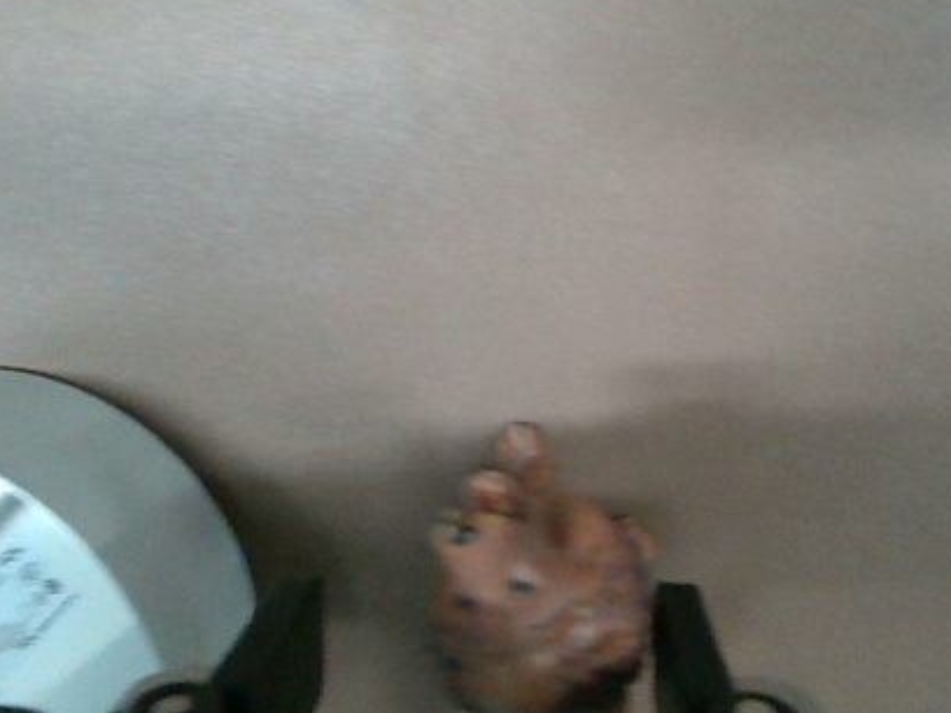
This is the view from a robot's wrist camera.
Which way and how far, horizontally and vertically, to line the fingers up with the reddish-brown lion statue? Jog 1.0cm to the right and 2.6cm up.
